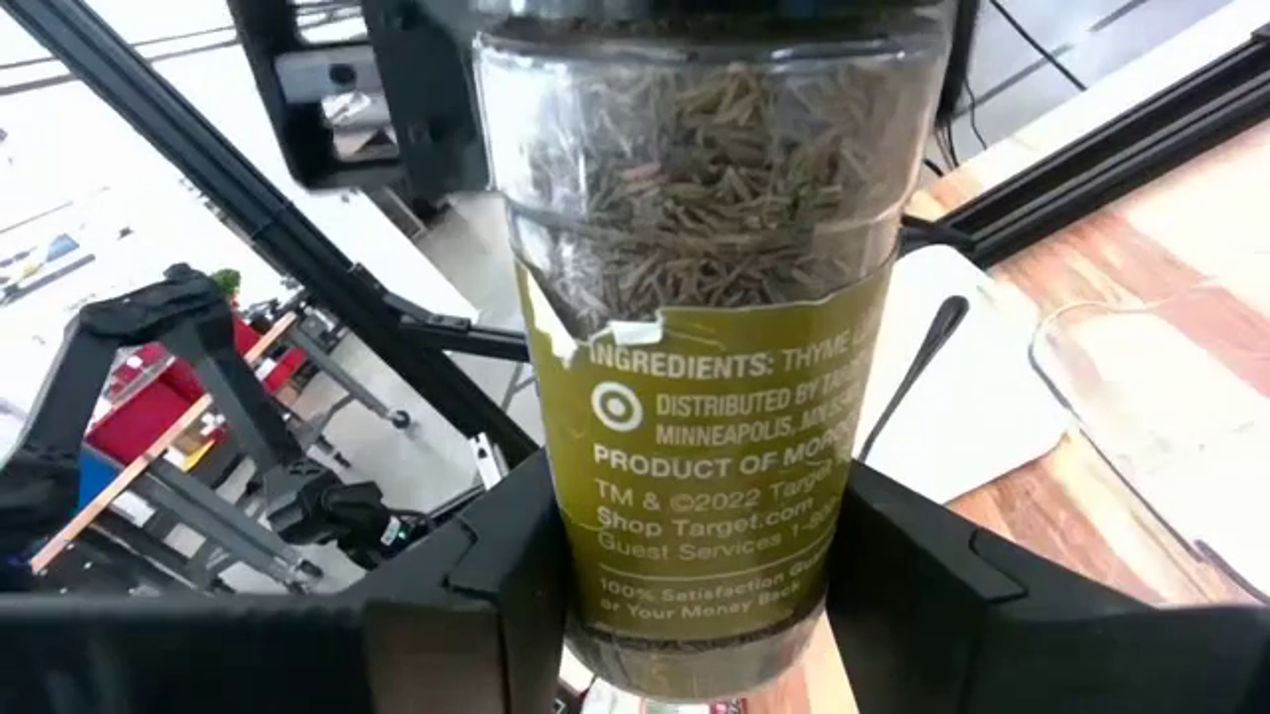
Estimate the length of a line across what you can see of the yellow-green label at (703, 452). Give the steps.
Actual span: about 3.6 cm
Opposite edges: (550, 454), (850, 451)
Span in the image = sqrt((850 - 550)^2 + (454 - 451)^2) = 300 px
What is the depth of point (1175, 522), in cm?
29.9
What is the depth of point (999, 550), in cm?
6.9
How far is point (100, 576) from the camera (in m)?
2.79
